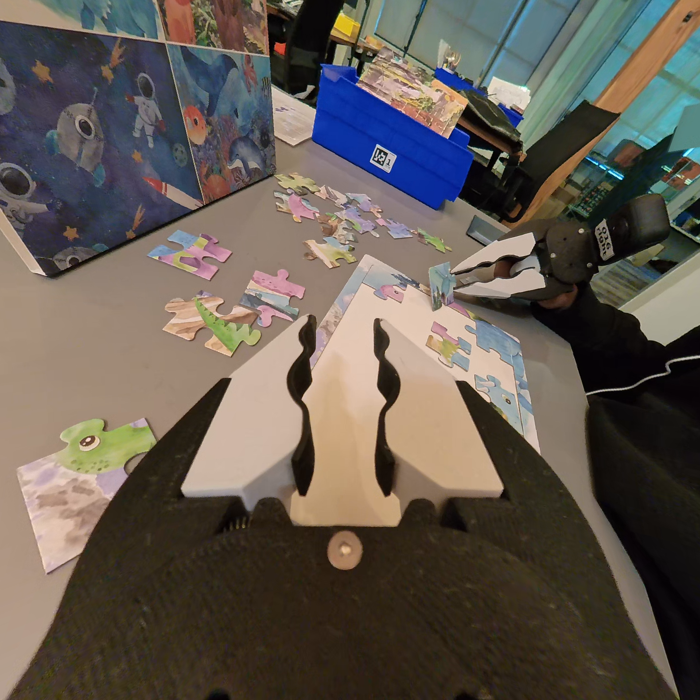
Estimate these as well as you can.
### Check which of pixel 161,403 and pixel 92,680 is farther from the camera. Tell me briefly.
It's pixel 161,403.

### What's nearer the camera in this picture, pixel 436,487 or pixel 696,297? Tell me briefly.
I'd say pixel 436,487.

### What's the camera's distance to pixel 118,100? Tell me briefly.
It's roughly 189 mm from the lens.

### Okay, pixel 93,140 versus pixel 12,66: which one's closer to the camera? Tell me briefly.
Pixel 12,66 sits closer.

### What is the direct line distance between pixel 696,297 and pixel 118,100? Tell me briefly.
Best guess: 3461 mm.

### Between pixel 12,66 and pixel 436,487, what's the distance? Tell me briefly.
I'd say 259 mm.

